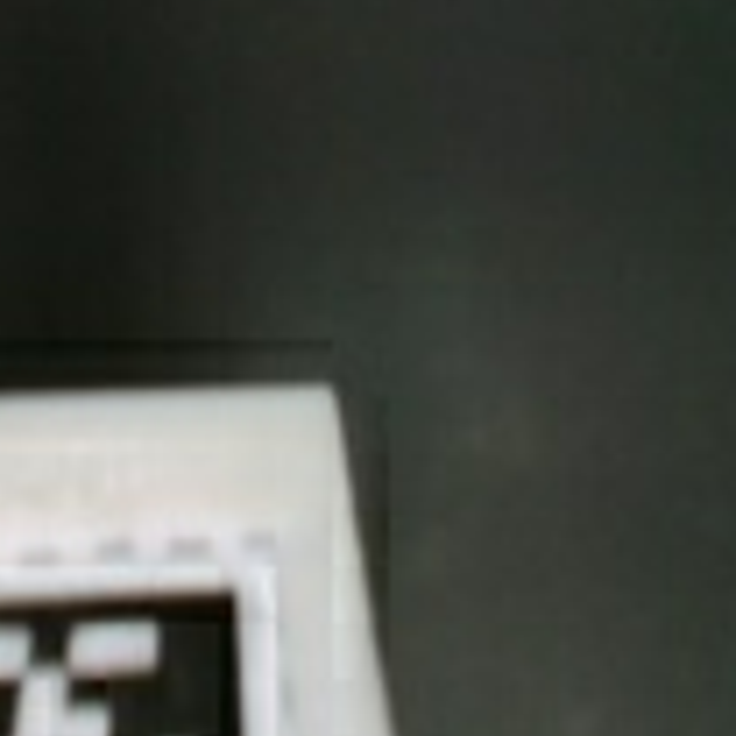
1. depth from camera for the surface at (10,357)
(in cm) Tell me briefly.
I'd say 12.8 cm.
2. Estimate how far from the lens the surface at (60,138) is. (in cm) Tell me briefly.
Its depth is about 12.3 cm.
3. Going by depth from the camera, is the surface at (244,576) the nearer one relative to the surface at (81,307)? (yes/no)
yes
4. Who is nearer to the camera, the surface at (583,704) or the surface at (10,392)? Tell me briefly.
Pretty sure it's the surface at (10,392).
5. Range to the surface at (718,329)? (in cm) Tell me briefly.
Its depth is about 14.1 cm.
6. Can you estimate how far the surface at (10,357) is from the surface at (81,307)? (in cm) Tell me briefly.
It's about 0.9 cm.
